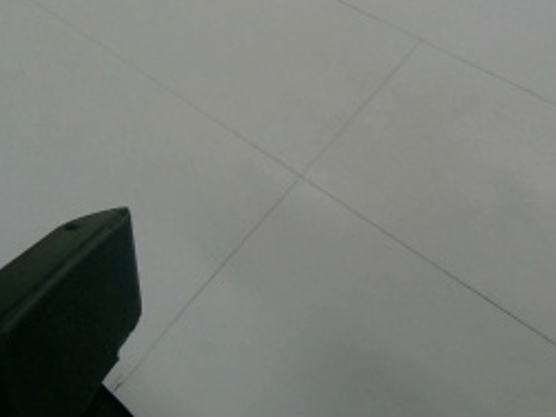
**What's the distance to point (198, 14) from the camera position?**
Close to 26.0 cm.

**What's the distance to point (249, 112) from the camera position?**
Close to 22.7 cm.

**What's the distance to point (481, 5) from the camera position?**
Close to 23.1 cm.

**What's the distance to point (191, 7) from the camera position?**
Close to 26.3 cm.

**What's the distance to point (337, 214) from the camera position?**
Close to 19.7 cm.

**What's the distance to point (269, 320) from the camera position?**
Close to 18.4 cm.

